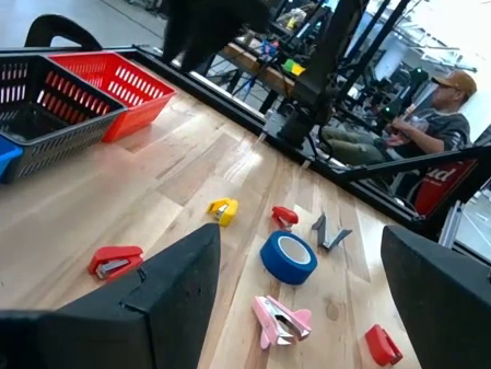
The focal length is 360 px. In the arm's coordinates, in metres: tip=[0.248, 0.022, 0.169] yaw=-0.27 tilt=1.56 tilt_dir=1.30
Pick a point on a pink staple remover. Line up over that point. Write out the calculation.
Pink staple remover: at (283, 323)
Where the gripper would land: below the image
Gap right in the image ≈ 0.087 m
Gap up in the image ≈ 0.159 m
Image right, in the arm's axes = (cos(yaw), sin(yaw)) = (cos(-0.27), sin(-0.27)) = (0.964, -0.267)
Image up, in the arm's axes = (-sin(yaw), cos(yaw)) = (0.267, 0.964)
Move = gap right × image right + gap up × image up = 0.087 × (0.964, -0.267) + 0.159 × (0.267, 0.964) = (0.126, 0.130) m
Goal = tip + move = (0.248, 0.022) + (0.126, 0.130) = (0.374, 0.152) m
Length of the move = √(0.126² + 0.130²) = 0.181 m
Lined up to begin with (within 0.02 m)? 0.181 ≥ 0.02, so no
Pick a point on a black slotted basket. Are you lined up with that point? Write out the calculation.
Black slotted basket: at (47, 111)
Where the gripper would land: below the image
Gap right in the image ≈ -0.223 m
Gap up in the image ≈ 0.295 m
Image right, in the arm's axes = (cos(yaw), sin(yaw)) = (cos(-0.27), sin(-0.27)) = (0.964, -0.267)
Image up, in the arm's axes = (-sin(yaw), cos(yaw)) = (0.267, 0.964)
Move = gap right × image right + gap up × image up = -0.223 × (0.964, -0.267) + 0.295 × (0.267, 0.964) = (-0.136, 0.344) m
Goal = tip + move = (0.248, 0.022) + (-0.136, 0.344) = (0.112, 0.366) m
Length of the move = √((-0.136)² + 0.344²) = 0.370 m
Lined up (within 0.02 m)? 0.370 ≥ 0.02, so no
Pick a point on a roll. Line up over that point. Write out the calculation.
Roll: at (288, 257)
Where the gripper would land: below the image
Gap right in the image ≈ 0.084 m
Gap up in the image ≈ 0.241 m
Image right, in the arm's axes = (cos(yaw), sin(yaw)) = (cos(-0.27), sin(-0.27)) = (0.964, -0.267)
Image up, in the arm's axes = (-sin(yaw), cos(yaw)) = (0.267, 0.964)
Move = gap right × image right + gap up × image up = 0.084 × (0.964, -0.267) + 0.241 × (0.267, 0.964) = (0.145, 0.210) m
Goal = tip + move = (0.248, 0.022) + (0.145, 0.210) = (0.393, 0.232) m
Length of the move = √(0.145² + 0.210²) = 0.255 m
Lined up to begin with (within 0.02 m)? 0.255 ≥ 0.02, so no
